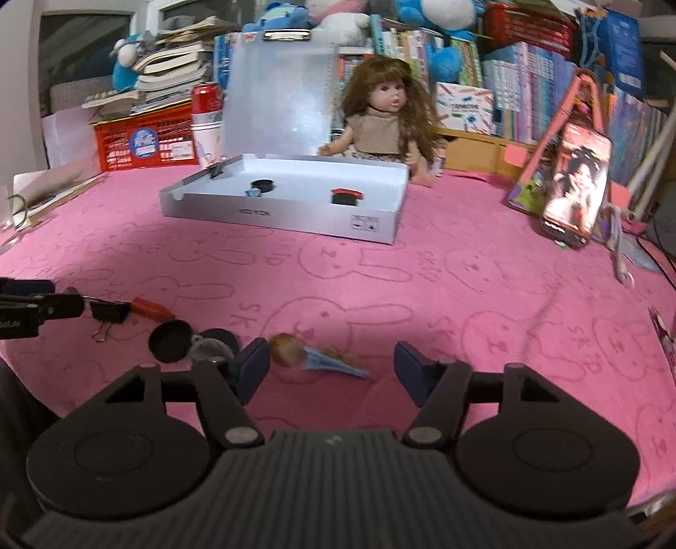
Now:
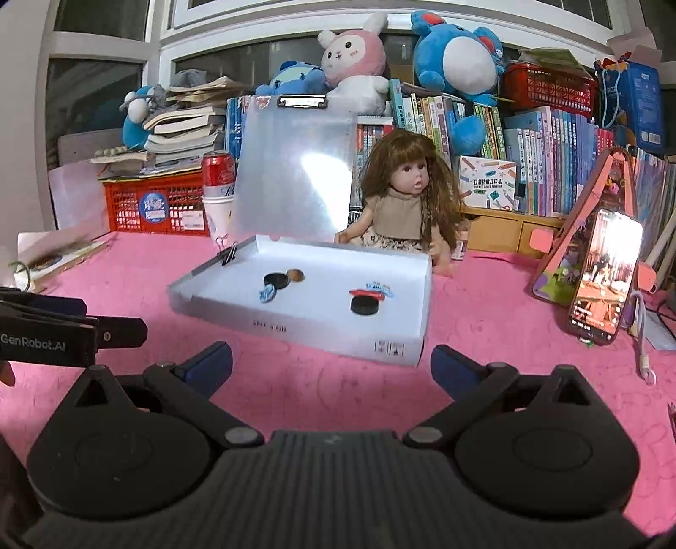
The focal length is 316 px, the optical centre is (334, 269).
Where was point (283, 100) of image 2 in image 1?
[268, 35]
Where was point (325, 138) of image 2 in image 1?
[309, 67]
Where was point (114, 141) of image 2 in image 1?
[105, 86]
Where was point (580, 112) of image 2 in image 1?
[558, 51]
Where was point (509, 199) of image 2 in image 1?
[486, 123]
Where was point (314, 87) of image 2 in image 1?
[298, 23]
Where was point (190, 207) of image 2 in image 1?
[180, 138]
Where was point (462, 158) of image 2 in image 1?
[439, 84]
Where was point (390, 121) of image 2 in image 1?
[370, 51]
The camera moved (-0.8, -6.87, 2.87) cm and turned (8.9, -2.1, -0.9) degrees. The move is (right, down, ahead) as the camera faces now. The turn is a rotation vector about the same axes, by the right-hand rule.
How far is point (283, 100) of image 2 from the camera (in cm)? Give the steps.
In image 1: (268, 35)
Lens distortion: too large to triangulate
Depth ~ 55.1 cm
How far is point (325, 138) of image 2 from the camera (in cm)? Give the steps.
In image 1: (309, 67)
Lens distortion: too large to triangulate
Depth ~ 56.4 cm
